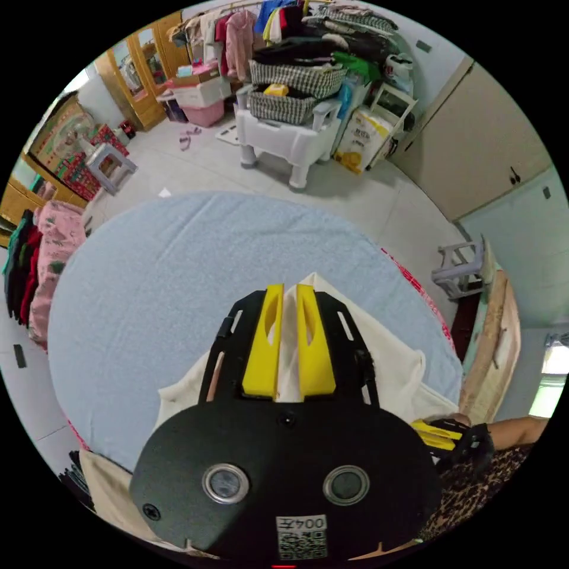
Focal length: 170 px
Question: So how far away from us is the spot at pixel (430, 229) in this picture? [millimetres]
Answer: 1239

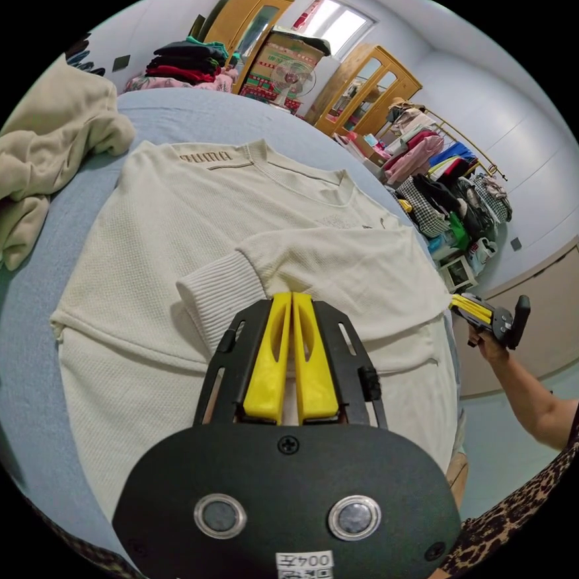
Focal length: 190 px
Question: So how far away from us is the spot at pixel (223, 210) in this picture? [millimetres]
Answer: 194

